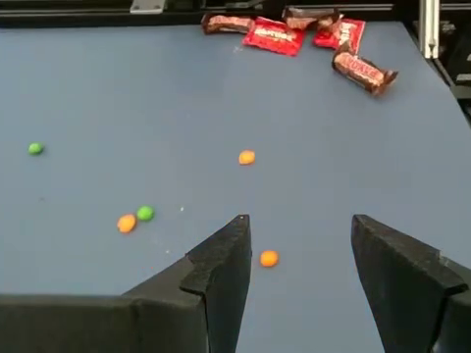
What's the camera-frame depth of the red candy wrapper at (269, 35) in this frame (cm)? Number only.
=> 47.3
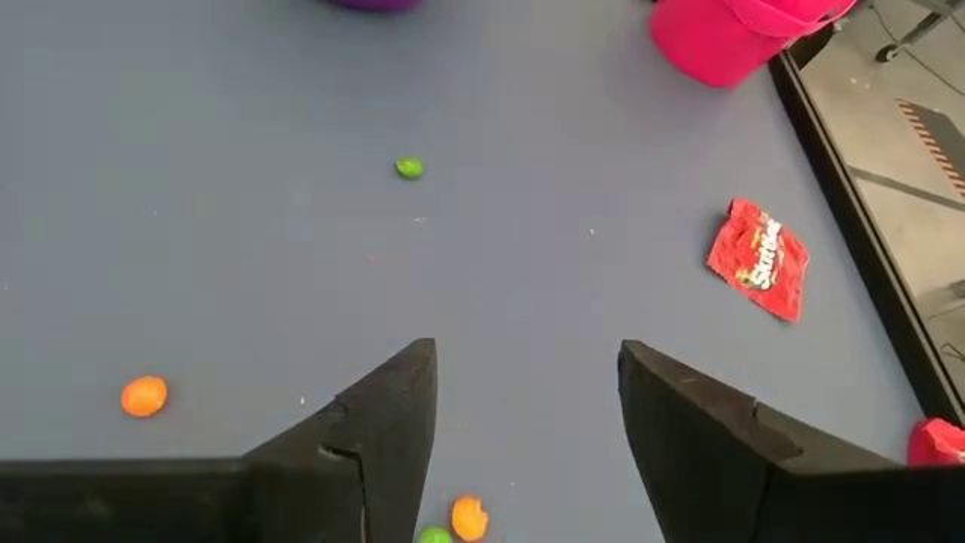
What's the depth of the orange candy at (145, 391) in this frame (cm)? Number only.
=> 17.9
